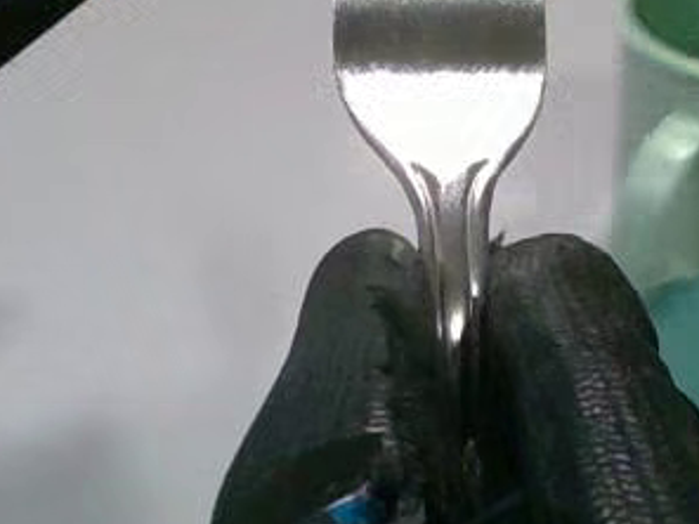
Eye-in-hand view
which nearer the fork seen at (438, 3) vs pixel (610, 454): Pixel (610, 454)
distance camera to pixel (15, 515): 24.6 centimetres
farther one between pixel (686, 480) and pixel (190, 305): Pixel (190, 305)
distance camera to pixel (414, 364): 7.2 centimetres
